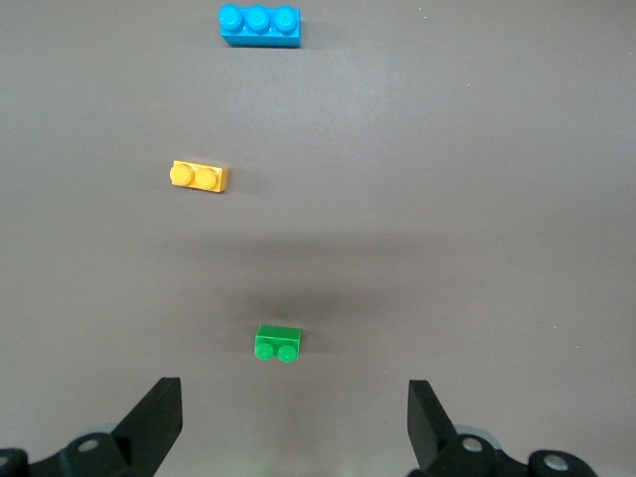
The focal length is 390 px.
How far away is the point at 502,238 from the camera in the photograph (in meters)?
0.557

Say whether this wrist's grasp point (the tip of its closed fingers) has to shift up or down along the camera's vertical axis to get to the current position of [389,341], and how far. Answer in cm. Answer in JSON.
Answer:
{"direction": "down", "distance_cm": 9.0}

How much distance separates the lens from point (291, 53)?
497 millimetres

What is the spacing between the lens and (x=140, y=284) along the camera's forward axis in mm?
570

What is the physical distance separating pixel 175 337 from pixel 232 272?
140 mm

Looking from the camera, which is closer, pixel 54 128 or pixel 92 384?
pixel 54 128

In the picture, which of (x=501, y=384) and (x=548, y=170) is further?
(x=501, y=384)

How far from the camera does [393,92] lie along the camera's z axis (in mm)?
509

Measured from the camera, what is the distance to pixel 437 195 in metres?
0.541

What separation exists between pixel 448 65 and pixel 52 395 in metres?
0.774

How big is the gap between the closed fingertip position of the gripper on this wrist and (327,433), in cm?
53.5

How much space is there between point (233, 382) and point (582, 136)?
2.051 ft

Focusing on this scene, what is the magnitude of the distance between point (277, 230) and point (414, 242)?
0.198 m

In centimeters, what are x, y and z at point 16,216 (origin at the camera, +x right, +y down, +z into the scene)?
(-43.4, -3.8, 54.3)

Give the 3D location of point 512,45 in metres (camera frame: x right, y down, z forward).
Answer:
(0.248, -0.257, 0.496)

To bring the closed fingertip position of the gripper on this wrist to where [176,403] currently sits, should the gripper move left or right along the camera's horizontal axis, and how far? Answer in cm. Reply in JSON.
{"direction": "left", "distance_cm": 4.4}

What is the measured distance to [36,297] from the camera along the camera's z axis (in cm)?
57.3

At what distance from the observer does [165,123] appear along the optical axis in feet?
1.693

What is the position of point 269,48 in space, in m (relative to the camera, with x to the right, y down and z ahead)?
(-0.066, -0.252, 0.495)

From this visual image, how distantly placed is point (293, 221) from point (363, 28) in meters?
0.268

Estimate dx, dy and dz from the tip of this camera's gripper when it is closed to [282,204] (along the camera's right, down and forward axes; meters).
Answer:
(-0.044, -0.117, 0.379)

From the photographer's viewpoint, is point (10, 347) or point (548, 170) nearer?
point (548, 170)

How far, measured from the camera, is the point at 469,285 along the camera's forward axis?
1.881 ft

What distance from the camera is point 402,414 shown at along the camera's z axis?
0.625 meters

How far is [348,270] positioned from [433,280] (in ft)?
0.420
